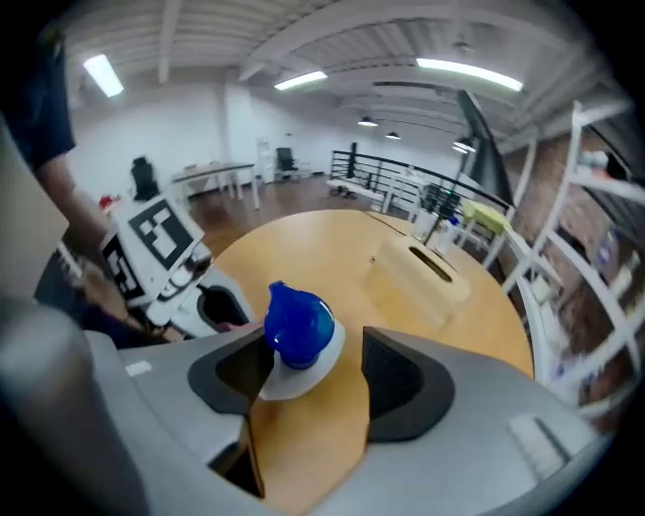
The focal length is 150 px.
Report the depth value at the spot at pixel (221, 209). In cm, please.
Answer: 245.4 cm
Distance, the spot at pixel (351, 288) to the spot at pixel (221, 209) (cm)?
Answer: 295.1 cm
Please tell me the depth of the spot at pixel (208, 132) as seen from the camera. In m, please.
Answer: 2.251 m
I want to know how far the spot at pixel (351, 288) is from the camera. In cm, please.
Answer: 34.6 cm
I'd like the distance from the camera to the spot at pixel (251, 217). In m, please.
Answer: 2.229 m
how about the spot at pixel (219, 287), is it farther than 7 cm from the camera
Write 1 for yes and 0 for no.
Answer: 1
